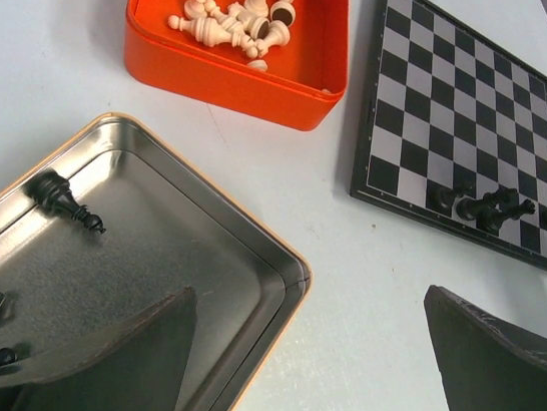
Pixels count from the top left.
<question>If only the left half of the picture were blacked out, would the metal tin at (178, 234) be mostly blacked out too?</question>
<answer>Yes.</answer>
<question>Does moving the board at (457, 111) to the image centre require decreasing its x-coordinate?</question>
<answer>Yes.</answer>
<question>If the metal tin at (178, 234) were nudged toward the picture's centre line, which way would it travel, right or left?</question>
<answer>Right.</answer>
